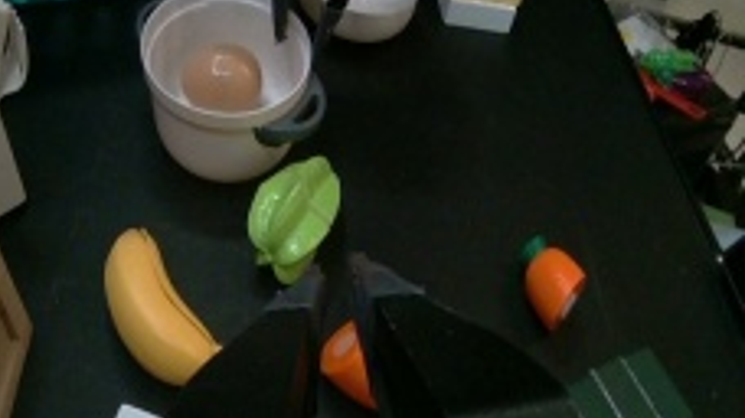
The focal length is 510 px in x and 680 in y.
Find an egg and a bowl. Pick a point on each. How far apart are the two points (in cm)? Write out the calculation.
Egg: at (220, 80), depth ≈ 35.8 cm
Bowl: at (214, 145), depth ≈ 32.7 cm
Offset across the image ≈ 3.7 cm
Depth offset = 35.8 − 32.7 = 3.1 cm
Distance = √(offset across the image² + depth offset²) = √(3.7² + 3.1²) = 4.8 cm
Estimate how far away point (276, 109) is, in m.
0.325
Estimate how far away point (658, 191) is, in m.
0.419
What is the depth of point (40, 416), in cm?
25.8
